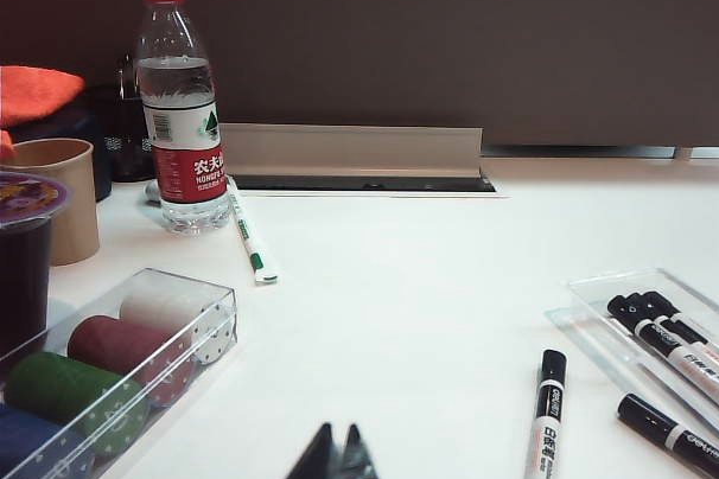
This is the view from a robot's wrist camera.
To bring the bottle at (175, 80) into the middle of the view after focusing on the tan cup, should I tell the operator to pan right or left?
right
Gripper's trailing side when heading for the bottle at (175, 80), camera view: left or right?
right
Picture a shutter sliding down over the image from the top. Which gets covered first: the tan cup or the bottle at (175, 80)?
the bottle
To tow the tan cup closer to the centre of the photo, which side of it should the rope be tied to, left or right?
right
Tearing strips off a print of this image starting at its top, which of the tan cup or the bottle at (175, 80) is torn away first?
the bottle
